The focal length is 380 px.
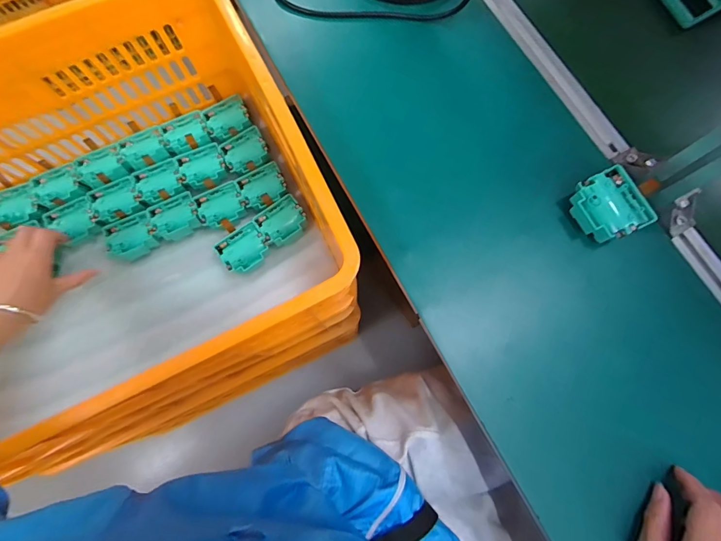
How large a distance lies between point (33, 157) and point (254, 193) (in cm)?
35.4

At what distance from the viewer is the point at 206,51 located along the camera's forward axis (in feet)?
1.959

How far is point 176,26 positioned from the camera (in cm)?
54.2

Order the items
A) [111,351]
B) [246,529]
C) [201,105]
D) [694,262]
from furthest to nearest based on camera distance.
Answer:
[201,105], [111,351], [694,262], [246,529]

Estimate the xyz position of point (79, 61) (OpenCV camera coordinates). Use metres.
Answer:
(-0.379, -0.281, 0.520)

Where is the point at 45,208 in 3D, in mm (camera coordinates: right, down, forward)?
(-513, -100, 626)

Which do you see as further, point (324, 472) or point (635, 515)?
point (324, 472)

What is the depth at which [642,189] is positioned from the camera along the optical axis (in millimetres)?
410

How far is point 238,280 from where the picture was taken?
0.619 m

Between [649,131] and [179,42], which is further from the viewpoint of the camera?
[649,131]

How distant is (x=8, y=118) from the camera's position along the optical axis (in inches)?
21.29

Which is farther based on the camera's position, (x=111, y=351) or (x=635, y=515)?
(x=111, y=351)

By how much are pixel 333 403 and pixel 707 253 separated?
54.2 cm

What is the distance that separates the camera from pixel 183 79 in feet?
2.030

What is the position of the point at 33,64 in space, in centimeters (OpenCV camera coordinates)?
(-41.9, -26.4, 49.3)

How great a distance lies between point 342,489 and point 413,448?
4.18 inches

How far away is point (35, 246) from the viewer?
50.2cm

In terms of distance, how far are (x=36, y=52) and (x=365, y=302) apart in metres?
0.841

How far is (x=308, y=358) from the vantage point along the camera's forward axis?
3.749 feet

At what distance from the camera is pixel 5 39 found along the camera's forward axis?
453 mm

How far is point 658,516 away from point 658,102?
1.970 ft

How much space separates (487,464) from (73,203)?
29.39 inches

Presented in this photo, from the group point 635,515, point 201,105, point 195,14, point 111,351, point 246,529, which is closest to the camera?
point 246,529
